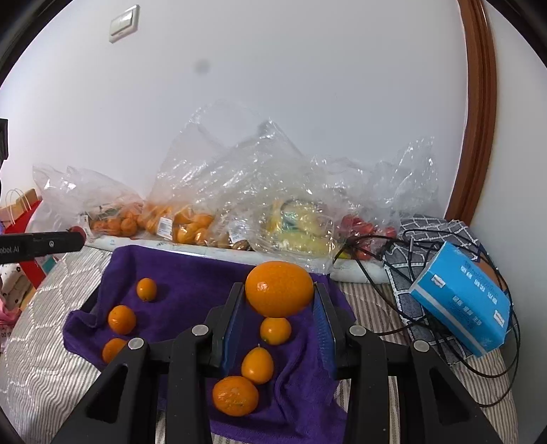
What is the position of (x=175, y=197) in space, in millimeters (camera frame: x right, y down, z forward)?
(-194, -51, 398)

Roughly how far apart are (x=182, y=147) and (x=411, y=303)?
431mm

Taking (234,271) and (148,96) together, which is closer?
(234,271)

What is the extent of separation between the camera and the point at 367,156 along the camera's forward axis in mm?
388

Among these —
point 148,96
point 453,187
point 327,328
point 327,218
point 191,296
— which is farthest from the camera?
point 453,187

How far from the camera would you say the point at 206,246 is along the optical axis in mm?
348

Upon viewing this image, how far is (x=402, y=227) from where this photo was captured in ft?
1.253

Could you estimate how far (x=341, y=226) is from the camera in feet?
0.997

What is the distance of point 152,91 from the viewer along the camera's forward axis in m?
0.345

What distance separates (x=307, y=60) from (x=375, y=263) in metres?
0.362

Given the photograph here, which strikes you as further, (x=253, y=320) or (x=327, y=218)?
(x=327, y=218)

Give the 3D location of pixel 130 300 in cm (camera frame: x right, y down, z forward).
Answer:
(-21.9, 11.5, 26.2)

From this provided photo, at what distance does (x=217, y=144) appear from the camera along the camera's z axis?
33.8cm

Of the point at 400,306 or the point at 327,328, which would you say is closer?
the point at 327,328

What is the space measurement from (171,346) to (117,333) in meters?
0.245

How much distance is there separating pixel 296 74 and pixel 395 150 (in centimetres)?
24.1

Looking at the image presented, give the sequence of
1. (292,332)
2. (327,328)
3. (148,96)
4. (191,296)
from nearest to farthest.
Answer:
(327,328), (292,332), (191,296), (148,96)

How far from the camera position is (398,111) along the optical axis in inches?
13.06

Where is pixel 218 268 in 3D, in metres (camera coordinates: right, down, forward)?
(-0.079, 0.065, 0.296)

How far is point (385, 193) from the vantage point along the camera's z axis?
34.5 centimetres

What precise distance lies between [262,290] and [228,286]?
204 mm

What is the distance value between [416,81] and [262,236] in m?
0.426

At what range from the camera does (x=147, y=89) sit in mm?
342
